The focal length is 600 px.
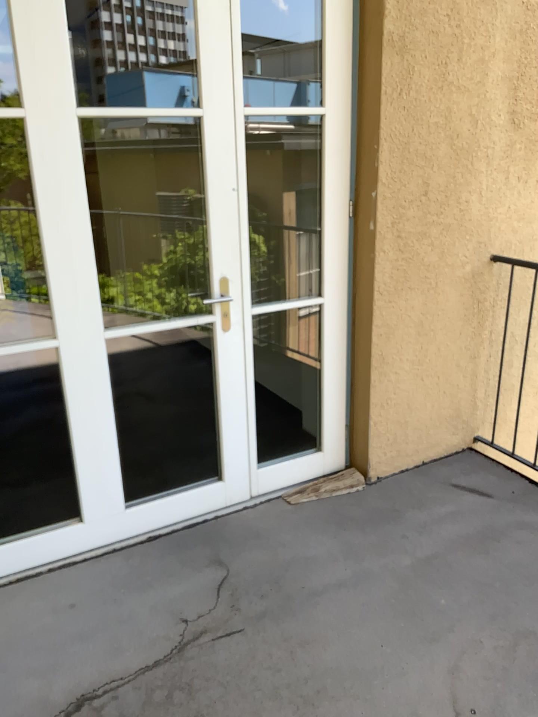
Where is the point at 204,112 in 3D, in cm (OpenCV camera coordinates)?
(-24, -90, 226)

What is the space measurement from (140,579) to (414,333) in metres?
1.61

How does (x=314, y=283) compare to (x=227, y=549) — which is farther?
(x=314, y=283)

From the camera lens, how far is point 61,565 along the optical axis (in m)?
2.41

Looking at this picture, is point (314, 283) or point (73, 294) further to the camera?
point (314, 283)

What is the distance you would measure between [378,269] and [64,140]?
1365 millimetres

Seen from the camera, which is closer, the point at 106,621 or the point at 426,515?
the point at 106,621

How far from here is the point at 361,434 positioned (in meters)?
2.90

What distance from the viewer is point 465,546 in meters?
2.42

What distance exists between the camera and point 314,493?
2869mm

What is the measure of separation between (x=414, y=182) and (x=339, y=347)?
31.5 inches

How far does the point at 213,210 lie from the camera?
2.36 meters

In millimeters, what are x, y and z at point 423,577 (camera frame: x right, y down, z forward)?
(585, 852, 2258)

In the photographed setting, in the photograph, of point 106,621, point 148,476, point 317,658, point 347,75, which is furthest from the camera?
point 148,476

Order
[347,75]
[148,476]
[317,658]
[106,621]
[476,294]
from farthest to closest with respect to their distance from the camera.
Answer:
[476,294] → [148,476] → [347,75] → [106,621] → [317,658]

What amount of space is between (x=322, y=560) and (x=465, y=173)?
179 cm

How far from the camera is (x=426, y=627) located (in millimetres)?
2025

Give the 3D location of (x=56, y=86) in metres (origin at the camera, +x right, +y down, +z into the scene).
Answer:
(-0.69, -0.86, 1.97)

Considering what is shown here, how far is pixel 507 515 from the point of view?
261 cm

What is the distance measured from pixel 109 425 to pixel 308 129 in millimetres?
1449

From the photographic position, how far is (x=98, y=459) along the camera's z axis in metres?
2.39

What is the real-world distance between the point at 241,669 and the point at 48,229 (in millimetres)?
1596

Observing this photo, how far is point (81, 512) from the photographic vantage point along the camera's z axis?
2.47m
